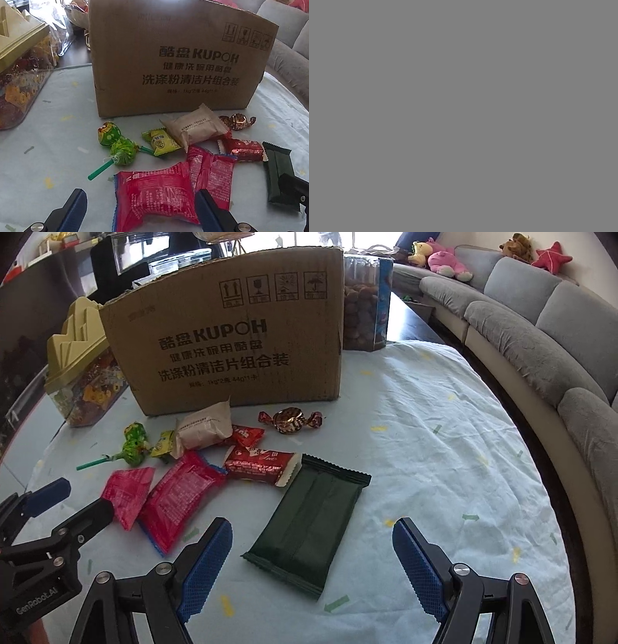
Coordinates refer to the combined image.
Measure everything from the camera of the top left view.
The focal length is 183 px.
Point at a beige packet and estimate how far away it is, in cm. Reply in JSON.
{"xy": [194, 126], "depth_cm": 18.4}
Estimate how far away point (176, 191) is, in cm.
12.9
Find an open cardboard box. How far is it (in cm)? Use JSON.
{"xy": [178, 55], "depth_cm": 17.2}
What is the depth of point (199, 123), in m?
0.186
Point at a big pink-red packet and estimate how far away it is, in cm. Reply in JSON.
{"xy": [156, 200], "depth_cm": 12.6}
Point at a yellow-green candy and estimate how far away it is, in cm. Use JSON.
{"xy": [162, 144], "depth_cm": 18.2}
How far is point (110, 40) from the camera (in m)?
0.150
